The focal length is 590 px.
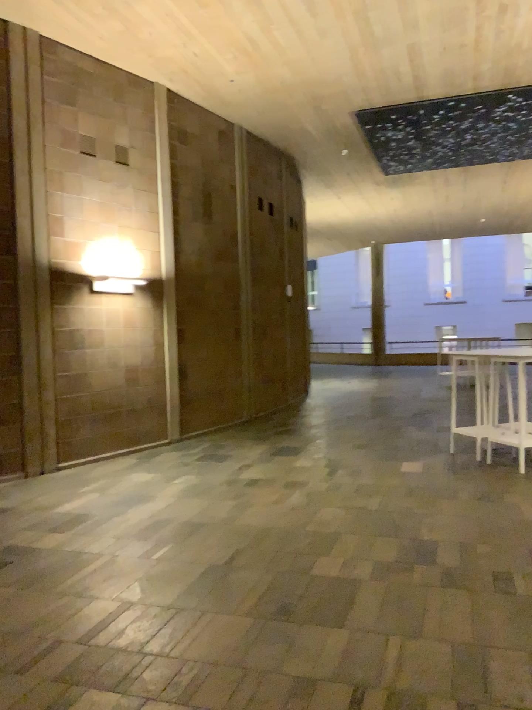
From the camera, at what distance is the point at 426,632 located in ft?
9.21

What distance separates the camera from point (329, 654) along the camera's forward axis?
265 cm

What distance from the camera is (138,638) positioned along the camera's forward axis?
285cm

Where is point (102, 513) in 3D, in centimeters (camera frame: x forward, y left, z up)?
(481, 132, -135)

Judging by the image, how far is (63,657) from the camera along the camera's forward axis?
270 centimetres

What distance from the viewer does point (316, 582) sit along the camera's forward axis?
339cm

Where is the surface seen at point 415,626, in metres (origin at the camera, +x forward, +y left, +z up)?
(2.86, -0.73, -1.35)

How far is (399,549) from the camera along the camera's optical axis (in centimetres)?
385

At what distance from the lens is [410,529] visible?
4191mm

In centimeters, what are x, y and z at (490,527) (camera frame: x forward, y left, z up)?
(419, -160, -127)

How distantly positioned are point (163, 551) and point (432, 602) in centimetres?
176

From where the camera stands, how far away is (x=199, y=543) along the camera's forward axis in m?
4.06

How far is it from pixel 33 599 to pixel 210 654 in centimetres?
124

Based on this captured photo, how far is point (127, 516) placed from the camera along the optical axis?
15.5ft
